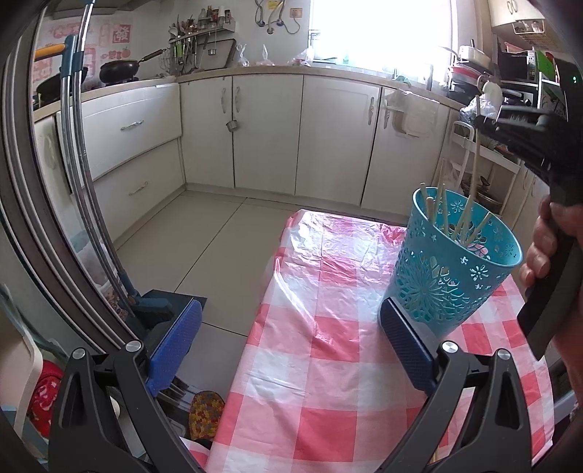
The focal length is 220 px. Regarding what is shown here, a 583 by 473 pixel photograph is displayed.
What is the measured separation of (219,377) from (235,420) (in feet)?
1.62

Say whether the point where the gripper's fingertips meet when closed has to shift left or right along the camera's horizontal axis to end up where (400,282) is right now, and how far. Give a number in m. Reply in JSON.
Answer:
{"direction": "right", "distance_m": 0.109}

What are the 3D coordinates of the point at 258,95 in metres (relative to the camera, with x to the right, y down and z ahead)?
(-0.152, -0.699, 0.949)

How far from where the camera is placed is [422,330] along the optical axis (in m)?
0.08

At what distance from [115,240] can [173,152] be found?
2.031ft

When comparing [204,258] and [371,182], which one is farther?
[371,182]

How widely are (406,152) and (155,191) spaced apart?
1.35m

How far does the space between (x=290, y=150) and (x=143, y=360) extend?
3.776 feet

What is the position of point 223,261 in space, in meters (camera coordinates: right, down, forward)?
(-0.278, 0.108, 0.916)

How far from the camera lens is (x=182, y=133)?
1141mm

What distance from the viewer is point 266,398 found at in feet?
0.55

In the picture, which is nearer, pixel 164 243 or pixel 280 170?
pixel 164 243

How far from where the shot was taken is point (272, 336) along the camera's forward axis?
0.741 ft

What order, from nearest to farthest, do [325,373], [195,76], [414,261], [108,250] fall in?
[414,261] < [325,373] < [108,250] < [195,76]

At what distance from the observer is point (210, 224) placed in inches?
44.04

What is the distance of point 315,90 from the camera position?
88.9 cm

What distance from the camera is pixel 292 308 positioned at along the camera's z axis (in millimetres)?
258

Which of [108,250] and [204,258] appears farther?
[204,258]

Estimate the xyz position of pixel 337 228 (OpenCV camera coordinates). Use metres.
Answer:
(0.087, -0.014, 0.396)

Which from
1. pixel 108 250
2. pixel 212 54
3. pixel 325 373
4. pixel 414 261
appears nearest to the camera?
pixel 414 261

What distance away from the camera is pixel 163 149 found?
1.05 meters

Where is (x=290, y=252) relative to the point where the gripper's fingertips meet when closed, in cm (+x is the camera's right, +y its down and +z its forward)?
(0.2, -1.0, 20.6)

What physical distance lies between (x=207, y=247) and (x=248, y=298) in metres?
0.34

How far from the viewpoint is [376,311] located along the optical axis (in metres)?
0.26

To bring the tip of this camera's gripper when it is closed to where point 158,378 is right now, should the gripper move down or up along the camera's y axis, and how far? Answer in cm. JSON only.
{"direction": "down", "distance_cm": 1.7}

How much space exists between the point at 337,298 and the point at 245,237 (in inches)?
32.63

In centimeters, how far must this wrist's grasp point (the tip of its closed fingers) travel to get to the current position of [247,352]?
12.3
